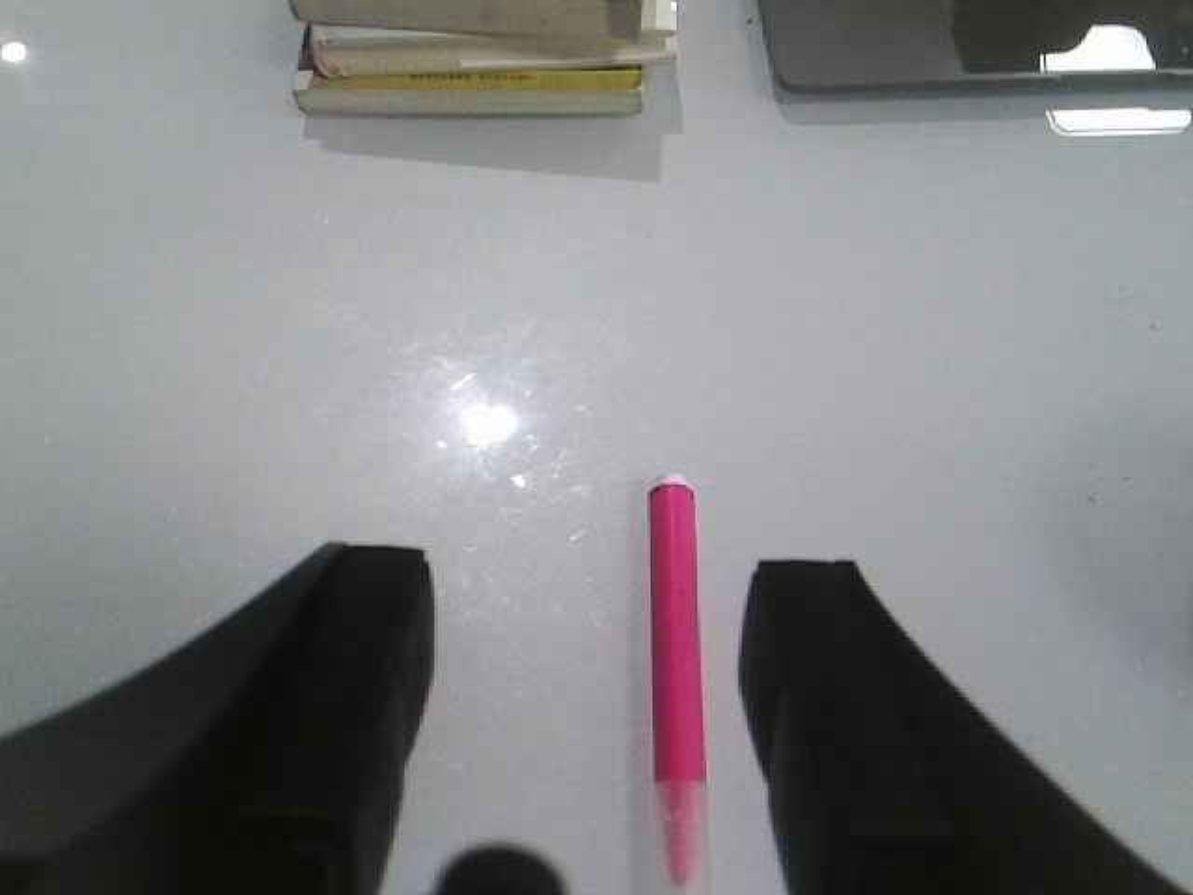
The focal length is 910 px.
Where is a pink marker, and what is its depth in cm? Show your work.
Position in the image: (681, 782)
Opposite edges: (652, 686), (701, 684)
Size in pixels = sqrt((701 - 652)**2 + (686 - 684)**2) = 49 px
Actual size ~ 1.5 cm
Distance from the camera = focal length * actual size / size in pixels = 910 * 1.5 / 49 = 27.9 cm
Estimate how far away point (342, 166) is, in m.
0.397
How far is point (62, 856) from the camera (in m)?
0.058
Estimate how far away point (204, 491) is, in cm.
32.1
